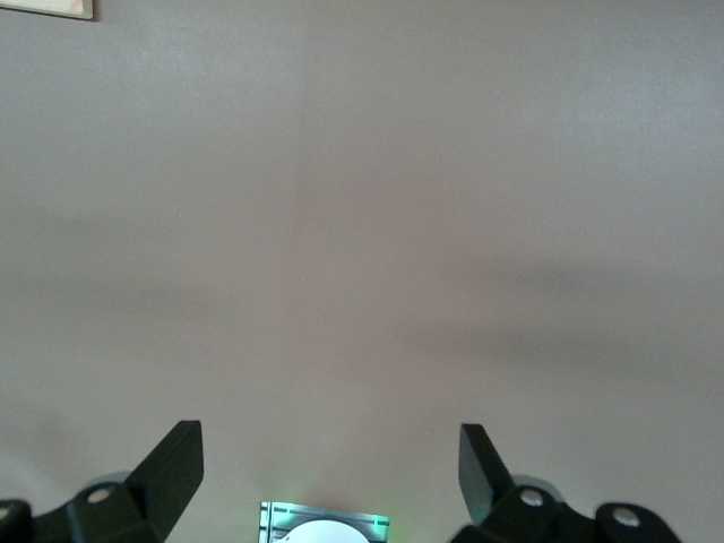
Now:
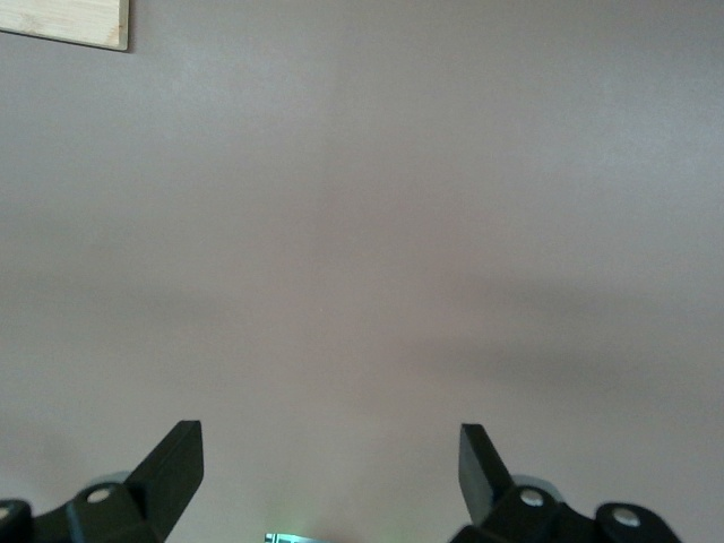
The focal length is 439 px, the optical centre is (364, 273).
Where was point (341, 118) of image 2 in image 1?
[315, 81]
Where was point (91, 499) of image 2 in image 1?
on the gripper
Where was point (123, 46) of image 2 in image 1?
[89, 15]
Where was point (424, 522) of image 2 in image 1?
[418, 487]
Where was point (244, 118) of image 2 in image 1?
[217, 86]
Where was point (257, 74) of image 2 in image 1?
[227, 39]
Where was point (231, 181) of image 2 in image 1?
[207, 152]
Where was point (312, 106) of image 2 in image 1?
[285, 71]
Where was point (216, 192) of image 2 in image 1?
[193, 164]
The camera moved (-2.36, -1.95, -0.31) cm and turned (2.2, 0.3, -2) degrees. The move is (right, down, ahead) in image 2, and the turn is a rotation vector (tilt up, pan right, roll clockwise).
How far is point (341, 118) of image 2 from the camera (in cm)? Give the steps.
Same point in image 1: (315, 81)
Lens distortion: small
Corrected for the turn = (315, 81) rotated by (-2.2, -0.3, 2) degrees = (320, 99)
Disparity in x = 320 - 341 = -21 px
Pixels from centre = 320 - 364 = -44 px
Depth = (focal length * move right - pixels from centre * move ahead) / disparity = (439 * (-2.36) - (-44) * (-0.31)) / (-21) = (-1036.04 - 13.64) / (-21) = -1049.68 / (-21) = 50.0 cm
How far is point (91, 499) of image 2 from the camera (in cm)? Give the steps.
Same point in image 1: it moves with the camera, so can't triangulate
Depth by eye ≈ 10.2 cm
